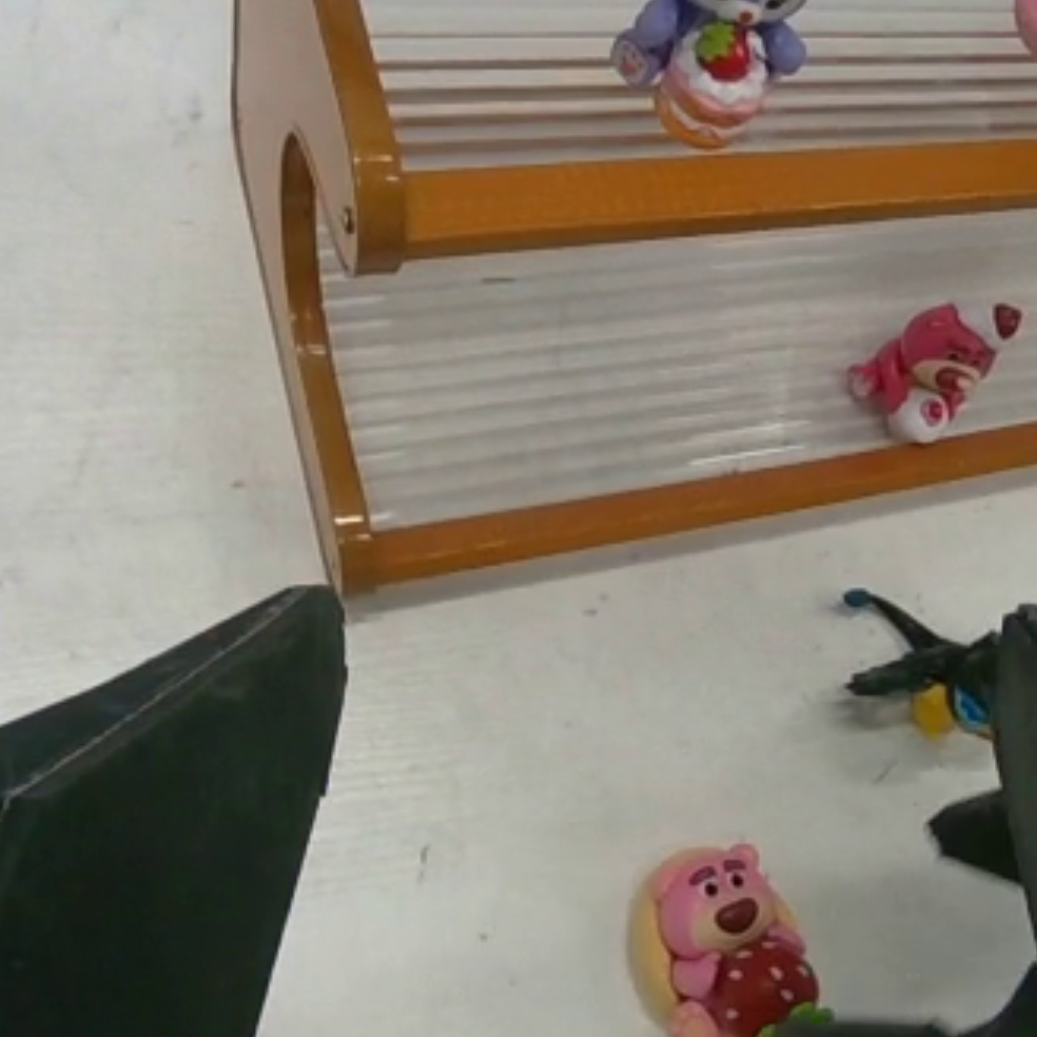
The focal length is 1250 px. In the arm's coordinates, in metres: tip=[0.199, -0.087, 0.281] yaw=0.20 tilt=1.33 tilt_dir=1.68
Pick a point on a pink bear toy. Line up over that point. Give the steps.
Pink bear toy: at (722, 972)
Where the gripper would land: (383, 879)
Offset right in the image ≈ 0.098 m
Offset up in the image ≈ -0.025 m
Image right, in the arm's axes = (cos(yaw), sin(yaw)) = (cos(0.20), sin(0.20)) = (0.980, 0.199)
Image up, in the arm's axes = (-sin(yaw), cos(yaw)) = (-0.199, 0.980)
Move = offset right × image right + offset up × image up = 0.098 × (0.980, 0.199) + (-0.025) × (-0.199, 0.980) = (0.101, -0.005) m
Target = tip + move = (0.199, -0.087) + (0.101, -0.005) = (0.300, -0.092) m
Distance to move = √(0.101² + (-0.005)²) = 0.101 m
Lined up before moving (within 0.02 m)? 0.101 ≥ 0.02, so no
